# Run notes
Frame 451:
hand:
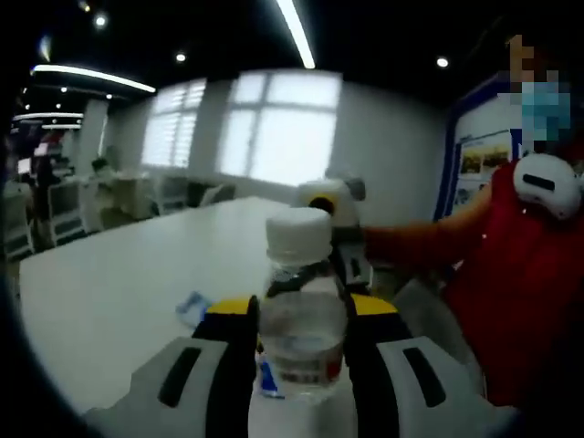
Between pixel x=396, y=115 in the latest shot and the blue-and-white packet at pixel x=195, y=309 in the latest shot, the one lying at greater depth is pixel x=396, y=115 in the latest shot.
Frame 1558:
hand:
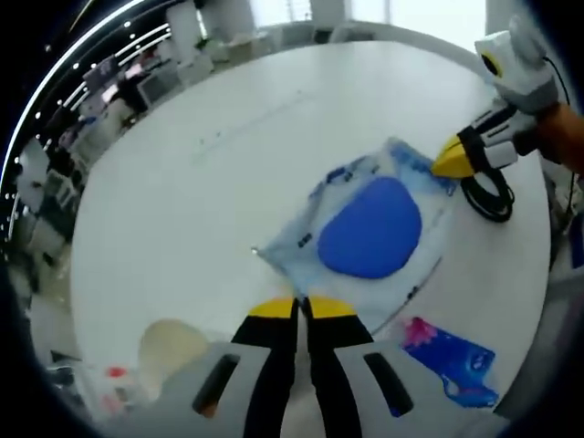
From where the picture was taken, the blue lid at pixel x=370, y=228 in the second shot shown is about 0.5 feet away.
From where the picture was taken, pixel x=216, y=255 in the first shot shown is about 2.4 feet away.
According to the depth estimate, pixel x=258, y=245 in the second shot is 0.6 feet from the camera.
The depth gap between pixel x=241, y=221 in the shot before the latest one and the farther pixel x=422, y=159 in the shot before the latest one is 3.0 feet.
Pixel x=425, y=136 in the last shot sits 0.8 feet from the camera.
